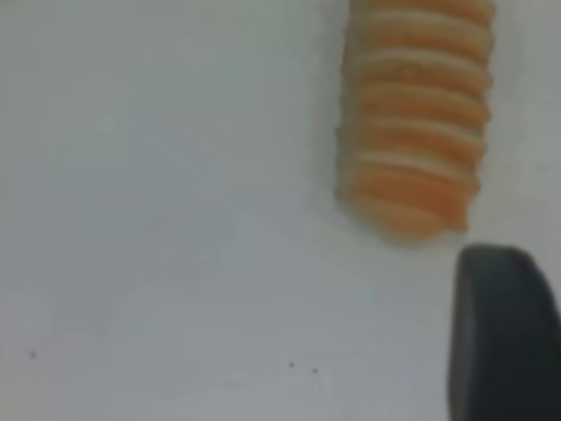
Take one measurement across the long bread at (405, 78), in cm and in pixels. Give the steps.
True size ≈ 6.5 cm
Opposite edges: (340, 75), (491, 83)
Apparent size = √((491 - 340)² + (83 - 75)²) = 151 px
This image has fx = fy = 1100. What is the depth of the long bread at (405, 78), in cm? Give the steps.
Distance = focal length × true size / apparent size = 1100 × 6.5 / 151 = 47.4 cm
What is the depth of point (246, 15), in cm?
52.7
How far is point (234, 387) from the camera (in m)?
0.457
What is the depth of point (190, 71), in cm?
51.6
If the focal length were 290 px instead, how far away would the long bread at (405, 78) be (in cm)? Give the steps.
Distance = focal length × true size / apparent size = 290 × 6.5 / 151 = 12.5 cm
